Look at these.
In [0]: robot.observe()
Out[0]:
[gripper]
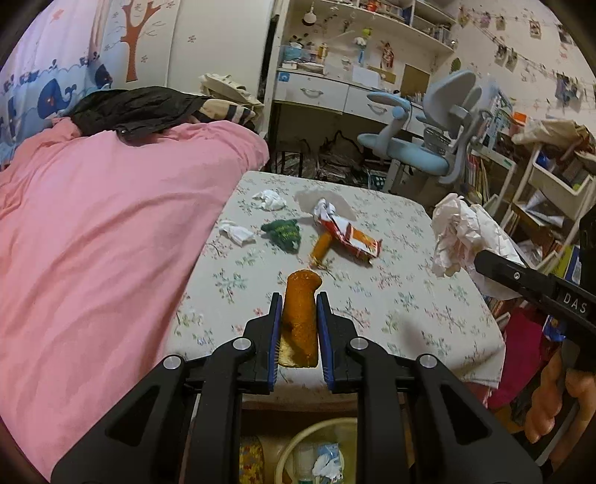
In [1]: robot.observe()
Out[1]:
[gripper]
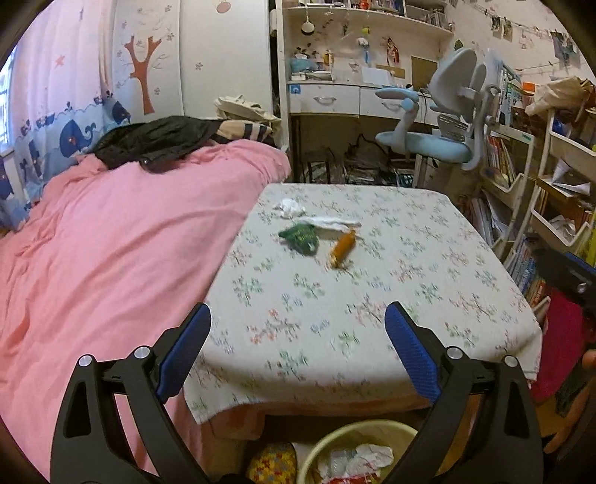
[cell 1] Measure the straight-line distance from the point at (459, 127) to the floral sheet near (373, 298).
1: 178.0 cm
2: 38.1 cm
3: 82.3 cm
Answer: 3
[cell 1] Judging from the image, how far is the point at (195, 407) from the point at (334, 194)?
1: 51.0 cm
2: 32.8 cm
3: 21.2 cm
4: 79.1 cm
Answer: 1
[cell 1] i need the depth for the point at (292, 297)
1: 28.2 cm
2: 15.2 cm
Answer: 1
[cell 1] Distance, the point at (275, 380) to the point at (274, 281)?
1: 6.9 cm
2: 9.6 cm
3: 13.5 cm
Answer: 3
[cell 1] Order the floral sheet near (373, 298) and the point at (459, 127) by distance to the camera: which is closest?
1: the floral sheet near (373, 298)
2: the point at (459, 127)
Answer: 1
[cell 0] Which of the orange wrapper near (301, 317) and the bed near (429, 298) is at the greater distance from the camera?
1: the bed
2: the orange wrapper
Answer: 1
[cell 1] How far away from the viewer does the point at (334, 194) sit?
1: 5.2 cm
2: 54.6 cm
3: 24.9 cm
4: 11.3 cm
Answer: 2
